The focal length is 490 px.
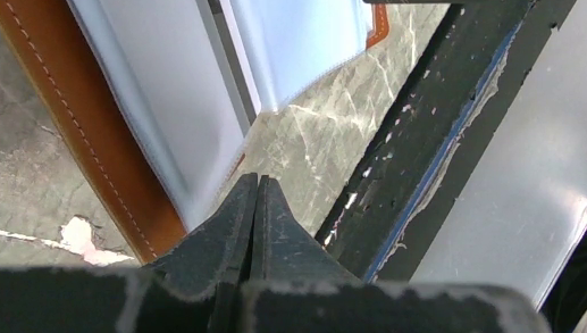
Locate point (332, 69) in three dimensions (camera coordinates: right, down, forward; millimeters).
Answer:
(17, -42, 209)

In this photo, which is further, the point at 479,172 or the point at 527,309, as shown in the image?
the point at 479,172

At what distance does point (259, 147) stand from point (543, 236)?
471 mm

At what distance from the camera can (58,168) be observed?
0.159 m

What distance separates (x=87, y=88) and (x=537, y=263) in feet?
2.002

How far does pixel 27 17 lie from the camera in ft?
0.303

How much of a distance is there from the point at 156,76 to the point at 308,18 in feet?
0.275

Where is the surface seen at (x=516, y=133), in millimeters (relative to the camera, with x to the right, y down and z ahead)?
(176, -27, 390)

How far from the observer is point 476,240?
1.400 ft

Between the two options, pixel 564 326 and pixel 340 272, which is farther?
pixel 564 326

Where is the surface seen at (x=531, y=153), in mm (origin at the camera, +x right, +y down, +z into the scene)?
(209, -12, 434)

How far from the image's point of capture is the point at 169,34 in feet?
0.406

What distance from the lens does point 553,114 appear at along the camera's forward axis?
16.98 inches

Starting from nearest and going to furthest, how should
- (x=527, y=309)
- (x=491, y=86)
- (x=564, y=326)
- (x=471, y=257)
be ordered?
(x=527, y=309) < (x=491, y=86) < (x=471, y=257) < (x=564, y=326)

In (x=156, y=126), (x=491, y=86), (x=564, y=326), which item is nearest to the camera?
(x=156, y=126)

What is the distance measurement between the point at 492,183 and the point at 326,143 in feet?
0.697

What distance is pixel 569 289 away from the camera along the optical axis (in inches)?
39.82

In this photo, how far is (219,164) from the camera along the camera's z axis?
0.496ft

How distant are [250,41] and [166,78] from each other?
0.052 m

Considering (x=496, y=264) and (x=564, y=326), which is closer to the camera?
(x=496, y=264)

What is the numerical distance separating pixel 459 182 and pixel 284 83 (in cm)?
20.8

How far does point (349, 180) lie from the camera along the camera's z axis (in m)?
0.272

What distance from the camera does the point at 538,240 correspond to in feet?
1.838
